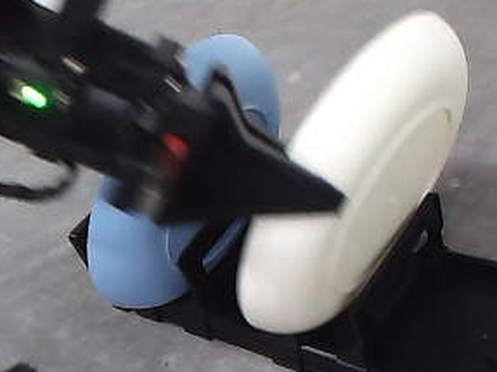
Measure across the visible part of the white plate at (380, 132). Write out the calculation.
True size: about 17.6 cm
Edge pixels: (249, 322), (453, 32)
Size in the image = sqrt((453 - 249)^2 + (322 - 32)^2) = 355 px
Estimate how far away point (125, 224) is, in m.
0.453
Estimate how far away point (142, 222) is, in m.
0.460
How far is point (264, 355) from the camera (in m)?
0.526
